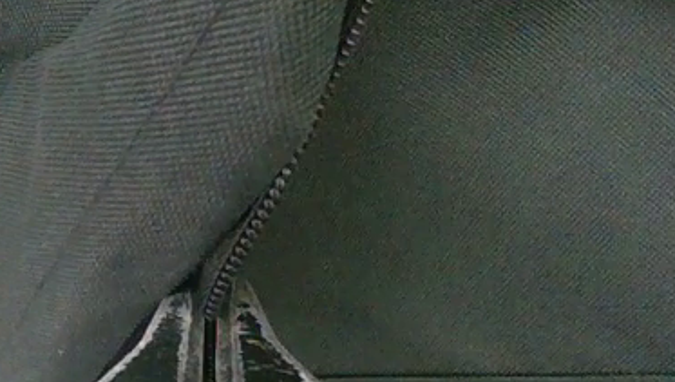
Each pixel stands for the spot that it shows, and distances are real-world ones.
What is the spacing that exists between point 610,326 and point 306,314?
0.077m

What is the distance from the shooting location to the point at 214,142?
4.21 inches

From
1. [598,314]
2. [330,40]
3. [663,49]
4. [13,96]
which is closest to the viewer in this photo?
[330,40]

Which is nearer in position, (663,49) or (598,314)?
(663,49)

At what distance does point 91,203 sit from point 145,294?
0.058ft

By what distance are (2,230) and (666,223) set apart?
146 mm

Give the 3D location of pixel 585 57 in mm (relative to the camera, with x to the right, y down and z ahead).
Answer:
(52, -29, 177)

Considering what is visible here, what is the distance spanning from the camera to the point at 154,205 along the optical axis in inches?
4.50

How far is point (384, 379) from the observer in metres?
0.222

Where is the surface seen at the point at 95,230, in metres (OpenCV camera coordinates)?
(-0.039, 0.006, 0.122)

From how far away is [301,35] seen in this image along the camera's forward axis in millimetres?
100

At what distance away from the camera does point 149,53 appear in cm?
10.6

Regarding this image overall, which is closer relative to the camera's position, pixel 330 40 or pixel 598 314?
pixel 330 40

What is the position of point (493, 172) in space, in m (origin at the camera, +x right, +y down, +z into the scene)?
(0.035, -0.004, 0.189)

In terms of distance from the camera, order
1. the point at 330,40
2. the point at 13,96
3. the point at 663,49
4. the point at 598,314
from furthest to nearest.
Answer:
the point at 598,314
the point at 663,49
the point at 13,96
the point at 330,40

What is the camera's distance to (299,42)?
0.330 ft

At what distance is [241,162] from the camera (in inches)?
4.27

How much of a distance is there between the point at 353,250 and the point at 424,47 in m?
0.056

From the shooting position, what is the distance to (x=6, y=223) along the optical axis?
141 millimetres

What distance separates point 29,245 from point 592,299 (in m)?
0.136

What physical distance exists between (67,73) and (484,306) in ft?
0.423

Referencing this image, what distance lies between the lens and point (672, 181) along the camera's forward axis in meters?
0.186
